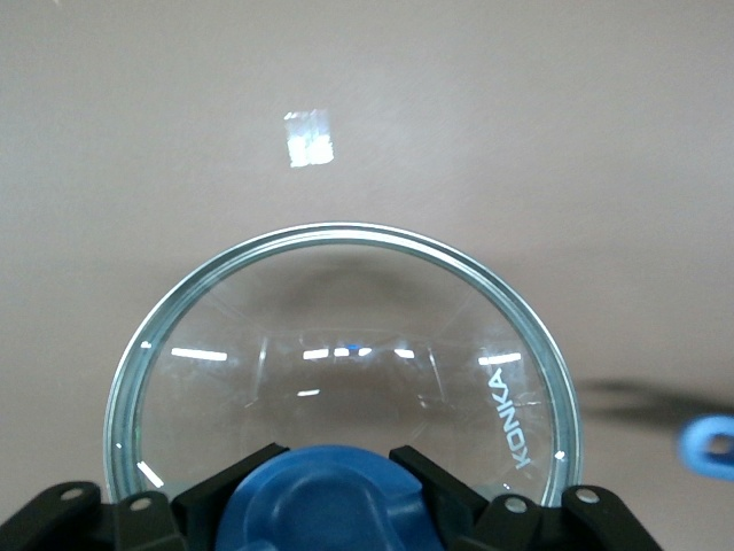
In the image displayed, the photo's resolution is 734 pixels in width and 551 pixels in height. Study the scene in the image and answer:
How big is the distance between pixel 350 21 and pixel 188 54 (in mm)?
96

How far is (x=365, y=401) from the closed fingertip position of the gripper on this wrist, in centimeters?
10.8

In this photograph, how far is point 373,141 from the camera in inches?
10.47

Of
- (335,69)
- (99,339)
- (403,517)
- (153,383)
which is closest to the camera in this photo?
(403,517)

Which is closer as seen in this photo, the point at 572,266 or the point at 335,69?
the point at 335,69

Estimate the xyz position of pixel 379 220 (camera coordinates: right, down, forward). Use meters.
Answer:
(0.005, -0.037, 0.274)

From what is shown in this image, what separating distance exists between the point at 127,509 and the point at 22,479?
272 mm

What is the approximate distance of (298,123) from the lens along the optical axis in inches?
10.36

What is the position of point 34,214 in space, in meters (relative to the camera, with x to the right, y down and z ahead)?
(-0.204, -0.040, 0.267)

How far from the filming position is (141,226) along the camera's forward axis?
27.1cm

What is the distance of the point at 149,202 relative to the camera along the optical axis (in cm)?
26.8

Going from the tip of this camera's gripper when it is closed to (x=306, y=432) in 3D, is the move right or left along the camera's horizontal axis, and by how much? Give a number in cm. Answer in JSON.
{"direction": "left", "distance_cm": 2.9}

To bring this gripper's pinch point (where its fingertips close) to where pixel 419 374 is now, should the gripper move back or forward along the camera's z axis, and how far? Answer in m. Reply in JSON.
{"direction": "forward", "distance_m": 0.098}

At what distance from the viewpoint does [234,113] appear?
261 millimetres

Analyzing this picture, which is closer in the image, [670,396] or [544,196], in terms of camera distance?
[544,196]

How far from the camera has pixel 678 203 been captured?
277mm

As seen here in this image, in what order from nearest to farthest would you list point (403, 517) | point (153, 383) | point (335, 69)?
point (403, 517), point (153, 383), point (335, 69)

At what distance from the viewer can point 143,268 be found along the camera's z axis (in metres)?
0.275

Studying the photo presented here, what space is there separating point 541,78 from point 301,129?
146mm

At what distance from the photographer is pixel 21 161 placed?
26.2 cm

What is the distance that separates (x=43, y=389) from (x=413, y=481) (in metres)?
0.280

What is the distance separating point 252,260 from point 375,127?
13.9cm

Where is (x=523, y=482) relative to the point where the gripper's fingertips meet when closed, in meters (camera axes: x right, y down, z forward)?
(0.079, 0.029, 0.034)

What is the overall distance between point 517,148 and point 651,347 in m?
0.160

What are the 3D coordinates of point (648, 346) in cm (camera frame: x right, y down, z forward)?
(18.4, 4.3, 29.2)

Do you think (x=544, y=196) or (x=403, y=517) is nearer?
(x=403, y=517)

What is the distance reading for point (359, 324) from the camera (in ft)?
0.887
